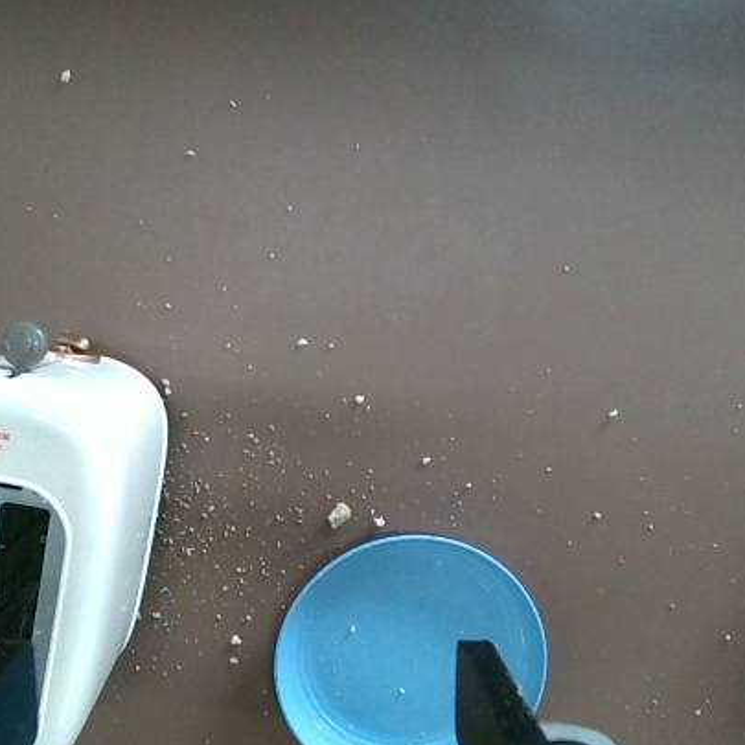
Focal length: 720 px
Is the robot's gripper left of the blue plate at pixel (370, 635) in this frame? Write 1 for yes and 0 for no. 1
If the camera-carrying gripper advances 0.8 meters, do the fingertips travel past the point even with the blue plate at pixel (370, 635)? Write 1 for yes and 0 for no. 1
